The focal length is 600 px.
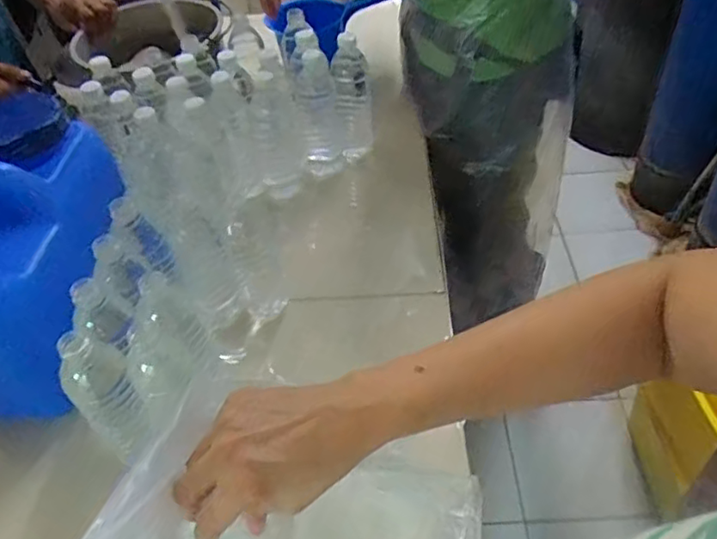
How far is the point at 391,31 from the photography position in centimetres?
125.5

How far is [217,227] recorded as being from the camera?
0.70 metres

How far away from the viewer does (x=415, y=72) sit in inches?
42.45

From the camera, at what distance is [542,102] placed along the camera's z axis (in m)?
1.11

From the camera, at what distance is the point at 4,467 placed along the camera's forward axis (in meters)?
0.76

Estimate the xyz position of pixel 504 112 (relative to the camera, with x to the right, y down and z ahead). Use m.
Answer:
(0.259, -0.279, 1.059)

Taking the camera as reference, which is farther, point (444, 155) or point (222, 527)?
point (444, 155)

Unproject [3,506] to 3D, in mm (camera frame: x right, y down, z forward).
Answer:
(-449, 300, 753)

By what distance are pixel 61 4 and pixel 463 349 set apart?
1099 mm

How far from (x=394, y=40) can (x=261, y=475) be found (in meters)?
1.13

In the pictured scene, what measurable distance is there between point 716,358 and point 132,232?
23.12 inches

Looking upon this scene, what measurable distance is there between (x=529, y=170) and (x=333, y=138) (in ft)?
1.39

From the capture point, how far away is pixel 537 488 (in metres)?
1.45

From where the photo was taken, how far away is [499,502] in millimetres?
1469

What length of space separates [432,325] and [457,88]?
1.390 feet

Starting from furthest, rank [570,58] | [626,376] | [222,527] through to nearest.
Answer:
[570,58]
[626,376]
[222,527]

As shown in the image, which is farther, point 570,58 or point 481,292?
point 481,292

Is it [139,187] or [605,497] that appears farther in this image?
[605,497]

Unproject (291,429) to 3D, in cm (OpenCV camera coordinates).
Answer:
(-3.8, 9.0, 33.8)

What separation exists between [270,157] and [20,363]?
0.50 meters

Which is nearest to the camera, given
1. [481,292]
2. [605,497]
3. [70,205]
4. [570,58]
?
[70,205]

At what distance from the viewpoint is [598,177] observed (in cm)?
247.6

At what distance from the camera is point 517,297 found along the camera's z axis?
1295 mm
